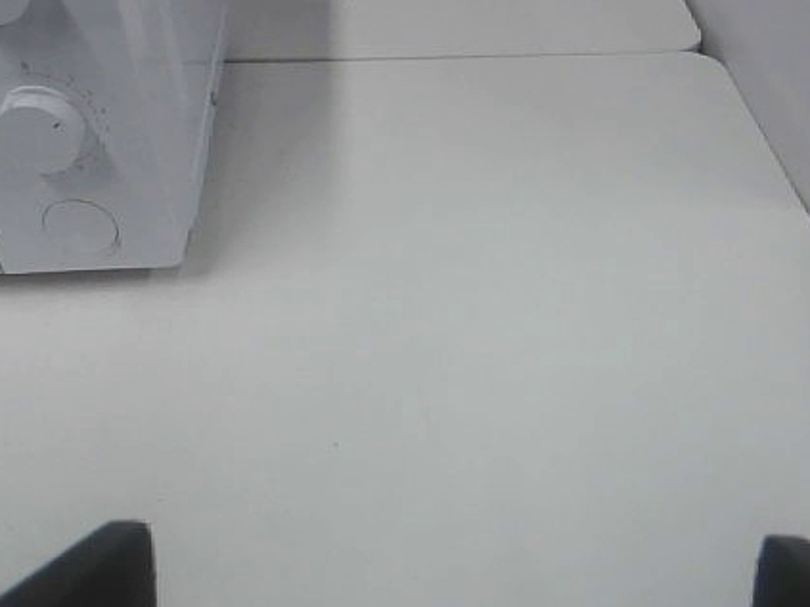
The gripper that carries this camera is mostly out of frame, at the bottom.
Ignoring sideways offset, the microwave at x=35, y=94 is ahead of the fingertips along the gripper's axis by 34.0 cm.
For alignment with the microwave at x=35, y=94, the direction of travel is left.
